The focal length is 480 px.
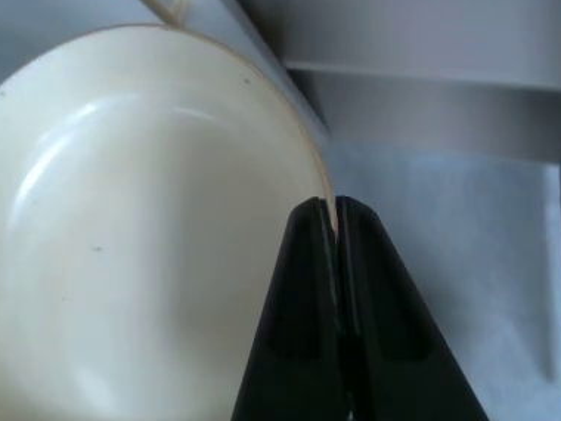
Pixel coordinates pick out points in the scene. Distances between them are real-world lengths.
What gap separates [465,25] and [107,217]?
48.7 cm

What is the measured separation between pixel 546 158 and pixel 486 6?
0.999 ft

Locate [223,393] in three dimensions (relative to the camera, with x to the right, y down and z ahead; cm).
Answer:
(-1.8, 5.9, 15.2)

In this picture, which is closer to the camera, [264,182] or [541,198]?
[264,182]

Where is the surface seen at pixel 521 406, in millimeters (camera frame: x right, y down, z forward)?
(414, 337, 794)

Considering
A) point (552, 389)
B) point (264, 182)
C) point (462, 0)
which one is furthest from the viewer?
point (552, 389)

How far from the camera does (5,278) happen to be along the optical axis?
6.70 inches

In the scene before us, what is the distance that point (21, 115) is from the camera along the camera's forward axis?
0.551 ft

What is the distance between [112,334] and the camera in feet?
0.543

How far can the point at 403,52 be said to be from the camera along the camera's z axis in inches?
21.40

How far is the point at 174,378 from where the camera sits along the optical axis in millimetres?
158

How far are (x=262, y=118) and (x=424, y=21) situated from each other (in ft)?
1.529

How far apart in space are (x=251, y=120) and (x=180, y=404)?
94mm

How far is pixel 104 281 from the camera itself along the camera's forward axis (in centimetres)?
17.1

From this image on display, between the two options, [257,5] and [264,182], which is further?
[257,5]

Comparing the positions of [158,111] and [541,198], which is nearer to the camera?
[158,111]

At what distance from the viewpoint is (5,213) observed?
17.3 cm

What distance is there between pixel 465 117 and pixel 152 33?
28.03 inches

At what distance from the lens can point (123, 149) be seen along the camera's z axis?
174 mm

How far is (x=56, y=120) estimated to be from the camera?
0.567 feet

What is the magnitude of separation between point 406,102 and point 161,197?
27.78 inches

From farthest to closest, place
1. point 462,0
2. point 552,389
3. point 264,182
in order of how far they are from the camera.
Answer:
point 552,389 → point 462,0 → point 264,182

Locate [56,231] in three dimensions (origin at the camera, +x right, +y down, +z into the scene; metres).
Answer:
(-0.081, 0.008, 0.175)
